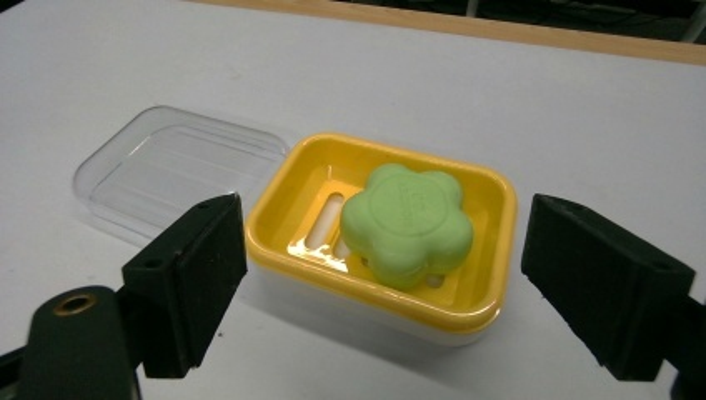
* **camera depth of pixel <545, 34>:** 13.7 in
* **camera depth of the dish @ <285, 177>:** 8.1 in
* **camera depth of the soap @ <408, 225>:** 6.5 in
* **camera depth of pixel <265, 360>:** 7.0 in
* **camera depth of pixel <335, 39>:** 14.1 in
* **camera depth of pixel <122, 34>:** 15.2 in
